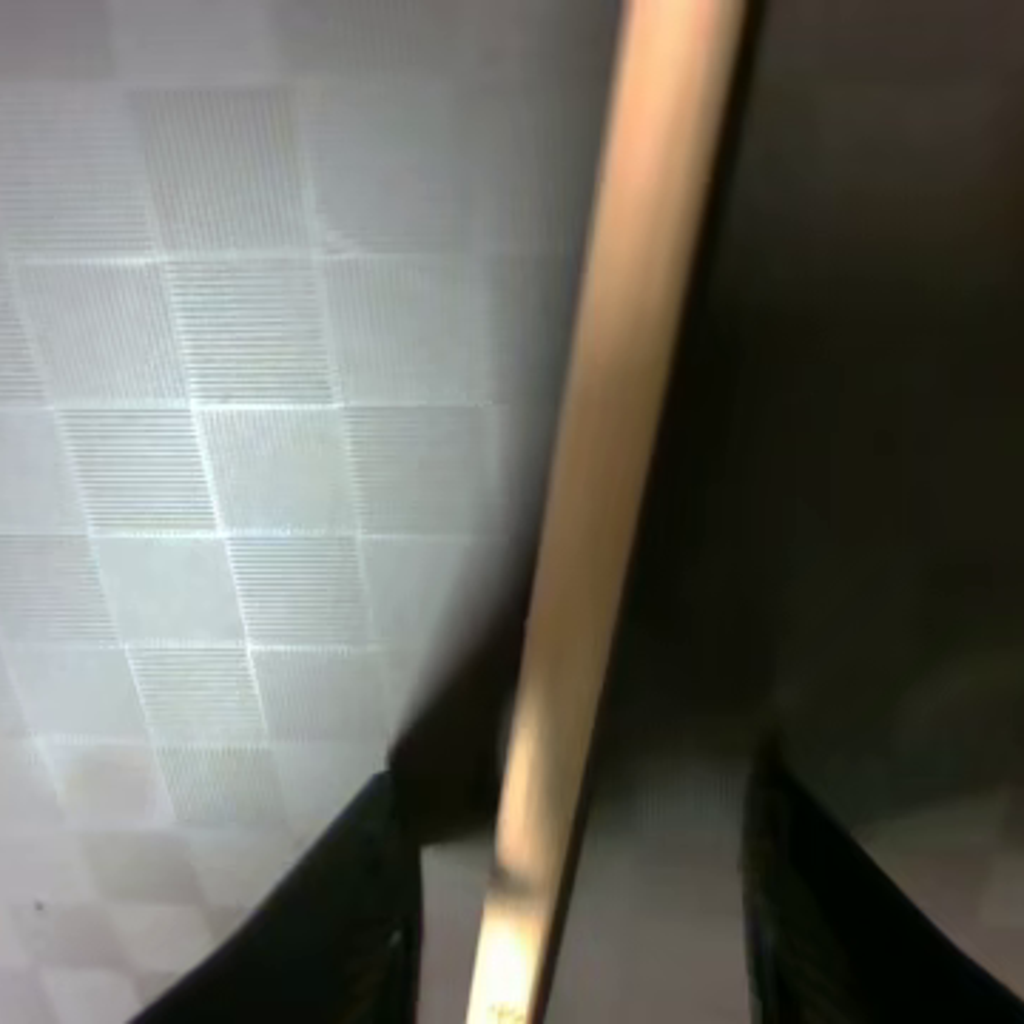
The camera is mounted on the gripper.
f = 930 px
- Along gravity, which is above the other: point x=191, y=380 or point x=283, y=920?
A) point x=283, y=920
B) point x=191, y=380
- A
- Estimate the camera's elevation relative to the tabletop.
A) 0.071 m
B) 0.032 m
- A
